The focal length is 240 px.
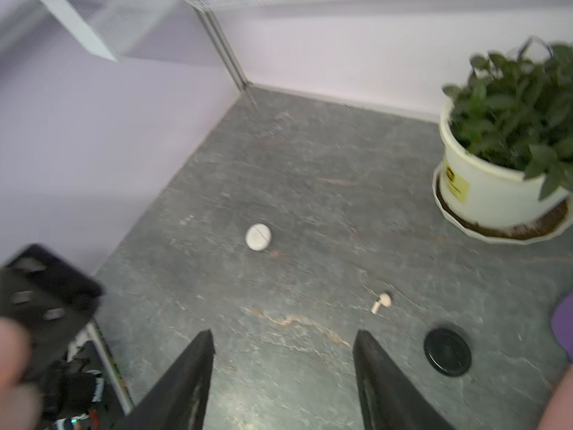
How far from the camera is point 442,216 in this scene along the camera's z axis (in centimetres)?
38.6

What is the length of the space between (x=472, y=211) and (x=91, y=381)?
26.64 inches

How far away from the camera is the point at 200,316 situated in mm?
457

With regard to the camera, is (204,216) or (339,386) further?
(204,216)

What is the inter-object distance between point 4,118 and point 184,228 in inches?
14.89

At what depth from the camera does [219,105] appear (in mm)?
769

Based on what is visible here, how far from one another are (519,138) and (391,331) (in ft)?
0.851

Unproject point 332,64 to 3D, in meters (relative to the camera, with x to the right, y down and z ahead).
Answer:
(0.104, -0.321, 0.539)

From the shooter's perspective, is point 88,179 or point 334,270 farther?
point 88,179

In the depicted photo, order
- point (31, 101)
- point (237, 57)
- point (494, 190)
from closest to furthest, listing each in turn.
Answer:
point (494, 190), point (31, 101), point (237, 57)

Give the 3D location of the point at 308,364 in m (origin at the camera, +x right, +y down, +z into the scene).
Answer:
(0.032, 0.205, 0.362)

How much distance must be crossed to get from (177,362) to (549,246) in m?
0.455

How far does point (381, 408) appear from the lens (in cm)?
7.4

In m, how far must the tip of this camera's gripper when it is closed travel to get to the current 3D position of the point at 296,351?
0.315

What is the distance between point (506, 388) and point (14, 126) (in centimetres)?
87.3

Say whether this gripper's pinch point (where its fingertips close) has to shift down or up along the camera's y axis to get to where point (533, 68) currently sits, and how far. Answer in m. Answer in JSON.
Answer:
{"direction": "up", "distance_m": 0.184}

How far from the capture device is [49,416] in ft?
1.169

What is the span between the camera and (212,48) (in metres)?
0.692

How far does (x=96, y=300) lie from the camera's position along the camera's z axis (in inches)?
7.98

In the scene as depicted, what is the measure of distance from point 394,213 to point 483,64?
0.712 feet

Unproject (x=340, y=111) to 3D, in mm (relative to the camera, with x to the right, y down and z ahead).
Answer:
(127, -230, 563)

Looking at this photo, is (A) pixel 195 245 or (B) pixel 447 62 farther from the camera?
(A) pixel 195 245

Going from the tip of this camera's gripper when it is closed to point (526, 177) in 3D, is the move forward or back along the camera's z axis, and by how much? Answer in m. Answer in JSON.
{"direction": "forward", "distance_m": 0.130}

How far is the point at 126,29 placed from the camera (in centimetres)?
41.0

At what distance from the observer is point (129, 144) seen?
61.3cm

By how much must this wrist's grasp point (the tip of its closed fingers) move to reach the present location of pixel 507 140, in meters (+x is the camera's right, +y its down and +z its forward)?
(0.223, -0.118, 0.146)

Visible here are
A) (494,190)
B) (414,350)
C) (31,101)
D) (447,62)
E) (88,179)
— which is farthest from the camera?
(88,179)
